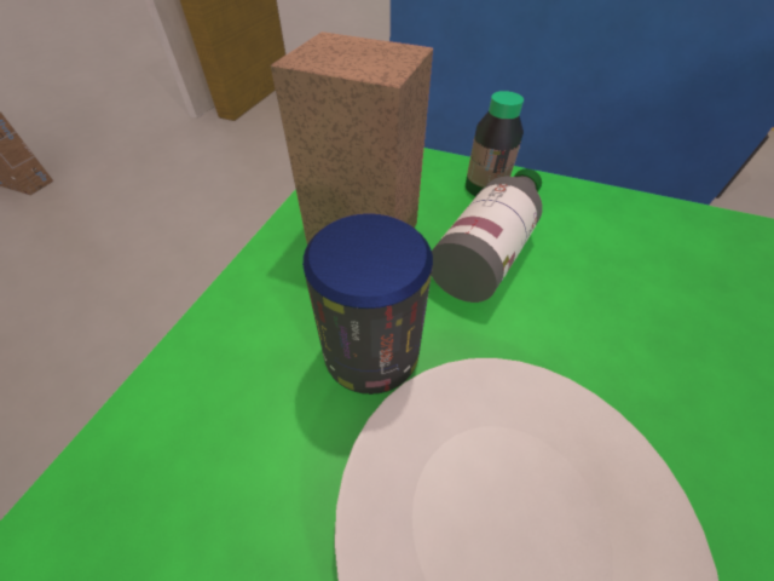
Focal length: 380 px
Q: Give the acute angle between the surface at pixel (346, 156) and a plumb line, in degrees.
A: about 0 degrees
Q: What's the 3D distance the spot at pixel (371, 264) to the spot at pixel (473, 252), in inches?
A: about 4.3 in
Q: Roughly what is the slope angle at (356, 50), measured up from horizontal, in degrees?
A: about 0 degrees
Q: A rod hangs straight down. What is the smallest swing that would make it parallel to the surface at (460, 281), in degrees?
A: about 0 degrees
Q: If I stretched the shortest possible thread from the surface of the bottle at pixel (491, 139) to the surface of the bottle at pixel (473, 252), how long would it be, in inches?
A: about 0.3 in
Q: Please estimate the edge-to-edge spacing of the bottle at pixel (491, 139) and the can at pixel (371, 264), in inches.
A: about 7.6 in
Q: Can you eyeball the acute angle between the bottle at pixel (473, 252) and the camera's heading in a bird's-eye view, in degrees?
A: about 33 degrees
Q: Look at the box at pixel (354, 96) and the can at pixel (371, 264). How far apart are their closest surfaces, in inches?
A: about 2.0 in
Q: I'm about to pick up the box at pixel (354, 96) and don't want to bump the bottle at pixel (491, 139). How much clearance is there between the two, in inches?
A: about 3.2 in
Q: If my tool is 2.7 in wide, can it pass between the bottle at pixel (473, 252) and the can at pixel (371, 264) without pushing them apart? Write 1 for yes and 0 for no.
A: 0
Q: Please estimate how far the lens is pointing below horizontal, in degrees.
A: about 50 degrees
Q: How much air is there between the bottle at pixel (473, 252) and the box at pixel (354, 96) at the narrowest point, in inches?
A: about 1.3 in
